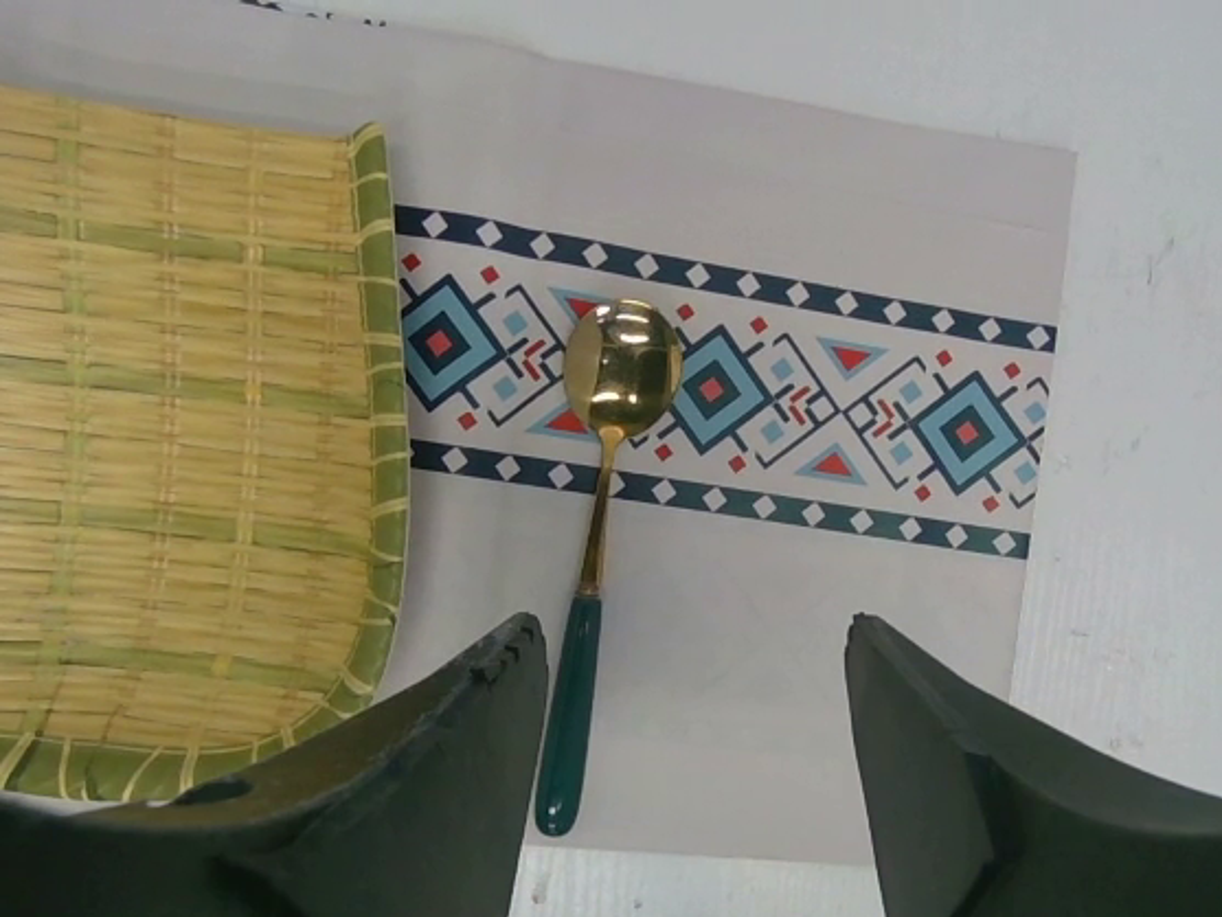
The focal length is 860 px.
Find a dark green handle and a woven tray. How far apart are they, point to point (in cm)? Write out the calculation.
Dark green handle: at (567, 729), depth ~ 29.9 cm
Woven tray: at (207, 444), depth ~ 27.7 cm
Gap in the image plane ~ 15.0 cm
Depth gap = 29.9 - 27.7 = 2.2 cm
Total distance = sqrt(gap in the image plane**2 + depth gap**2) = sqrt(15.0**2 + 2.2**2) = 15.2 cm
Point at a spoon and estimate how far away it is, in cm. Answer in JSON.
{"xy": [626, 349], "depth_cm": 28.0}
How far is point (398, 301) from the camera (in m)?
0.261
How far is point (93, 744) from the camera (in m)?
0.260
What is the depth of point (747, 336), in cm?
30.7
